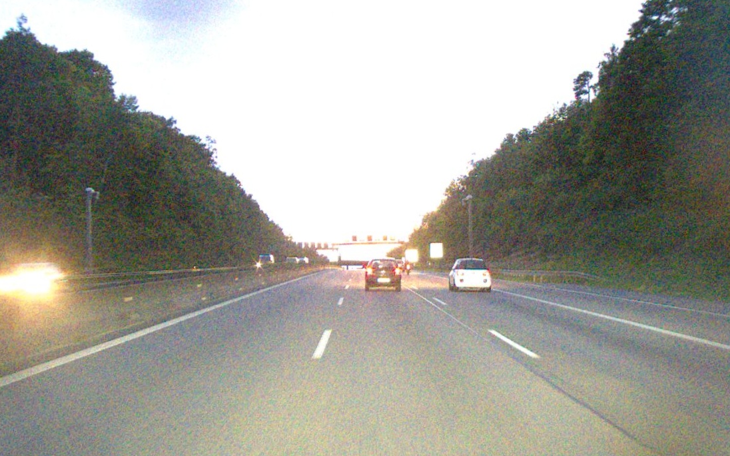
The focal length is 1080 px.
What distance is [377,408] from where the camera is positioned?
35.5 ft

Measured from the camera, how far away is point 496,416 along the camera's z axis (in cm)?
1016

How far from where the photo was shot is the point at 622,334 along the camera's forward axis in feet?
69.8

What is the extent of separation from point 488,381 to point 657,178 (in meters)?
69.0

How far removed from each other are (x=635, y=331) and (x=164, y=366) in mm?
11175

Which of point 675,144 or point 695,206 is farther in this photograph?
point 675,144

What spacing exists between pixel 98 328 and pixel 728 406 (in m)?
12.7

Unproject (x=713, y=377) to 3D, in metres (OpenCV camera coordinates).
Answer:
(4.51, 1.85, 13.79)

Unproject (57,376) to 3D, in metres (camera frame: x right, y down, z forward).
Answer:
(-3.89, 1.80, 13.72)

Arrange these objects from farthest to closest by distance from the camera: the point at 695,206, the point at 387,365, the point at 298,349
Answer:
the point at 695,206
the point at 298,349
the point at 387,365

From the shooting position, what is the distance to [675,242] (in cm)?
5726

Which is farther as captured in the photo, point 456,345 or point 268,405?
point 456,345

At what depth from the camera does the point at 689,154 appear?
226 ft

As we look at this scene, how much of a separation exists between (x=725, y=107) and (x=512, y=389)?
48543 millimetres

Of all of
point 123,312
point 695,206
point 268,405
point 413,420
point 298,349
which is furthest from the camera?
point 695,206

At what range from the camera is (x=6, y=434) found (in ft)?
30.3

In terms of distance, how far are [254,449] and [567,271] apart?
61256 millimetres

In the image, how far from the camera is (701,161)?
64.2m

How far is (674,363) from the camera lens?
50.7 feet

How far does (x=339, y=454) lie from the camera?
8302mm

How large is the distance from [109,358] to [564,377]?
6.80m

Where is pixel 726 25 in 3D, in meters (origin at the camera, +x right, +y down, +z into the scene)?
(19.16, -10.21, 56.61)

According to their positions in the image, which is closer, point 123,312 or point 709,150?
point 123,312
